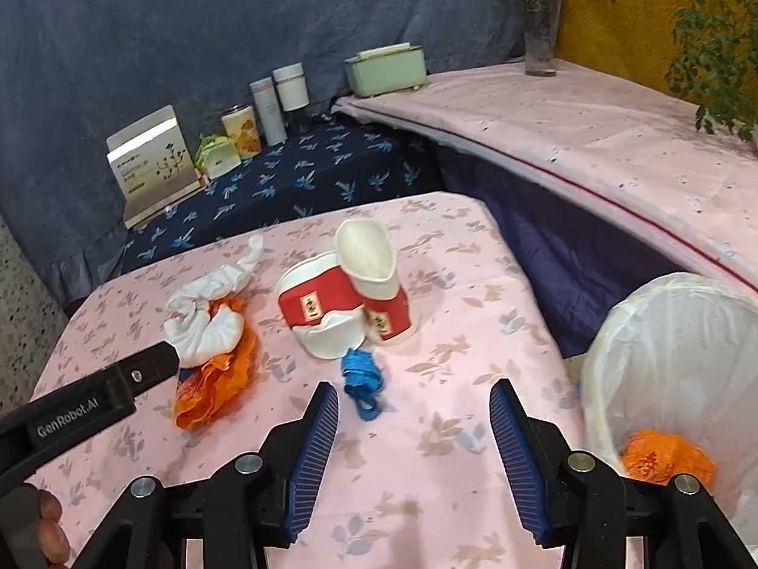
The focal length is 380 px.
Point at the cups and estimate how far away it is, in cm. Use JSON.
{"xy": [345, 304], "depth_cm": 30.2}
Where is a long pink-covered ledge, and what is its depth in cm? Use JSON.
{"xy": [622, 158], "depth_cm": 43.1}
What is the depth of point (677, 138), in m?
0.488
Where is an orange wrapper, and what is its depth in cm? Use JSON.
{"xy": [664, 461], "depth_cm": 33.2}
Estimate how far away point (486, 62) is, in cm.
105.5
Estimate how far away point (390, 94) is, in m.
0.845
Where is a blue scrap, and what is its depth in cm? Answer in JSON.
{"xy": [361, 376], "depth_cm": 26.1}
